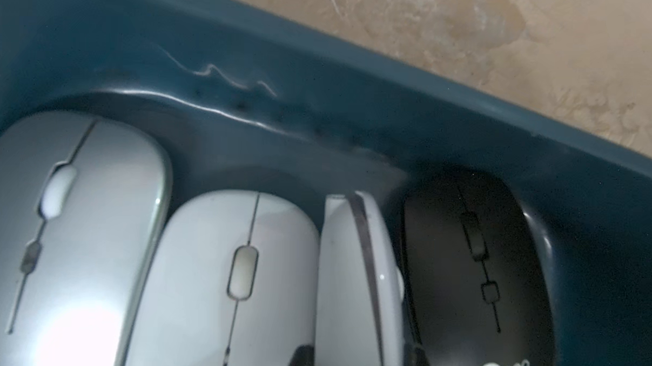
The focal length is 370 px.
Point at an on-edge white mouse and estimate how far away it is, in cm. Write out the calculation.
Position in the image: (355, 292)
Edges: (315, 341), (403, 343)
Size in pixels = sqrt((403 - 315)^2 + (343 - 341)^2) = 88 px
Real size: about 2.1 cm
Distance from the camera = focal length * real size / size in pixels = 370 * 2.1 / 88 = 8.8 cm
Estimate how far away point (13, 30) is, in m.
0.094
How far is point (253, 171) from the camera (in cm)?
14.6
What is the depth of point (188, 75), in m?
0.123
